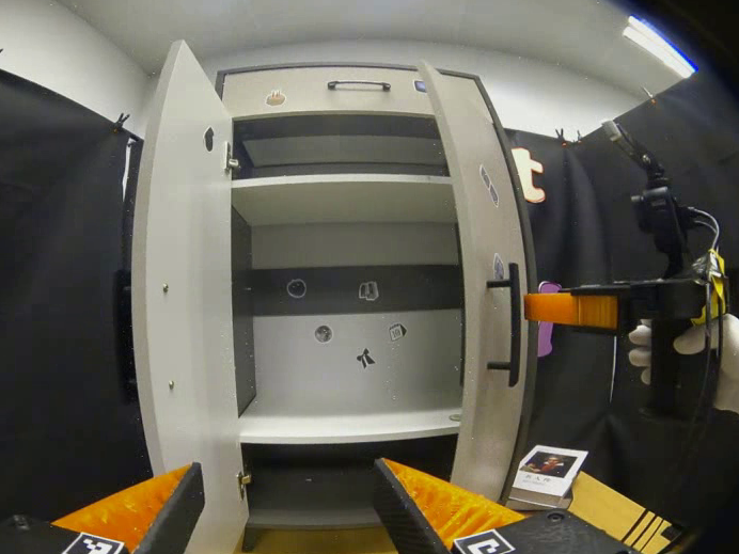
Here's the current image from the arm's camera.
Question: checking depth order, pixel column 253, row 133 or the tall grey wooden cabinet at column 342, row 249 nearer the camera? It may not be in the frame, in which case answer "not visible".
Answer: pixel column 253, row 133

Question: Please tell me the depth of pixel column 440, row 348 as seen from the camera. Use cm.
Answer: about 79.2 cm

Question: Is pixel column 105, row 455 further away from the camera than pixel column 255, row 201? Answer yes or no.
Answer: yes

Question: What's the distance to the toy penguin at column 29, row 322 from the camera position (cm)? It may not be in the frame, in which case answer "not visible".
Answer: not visible

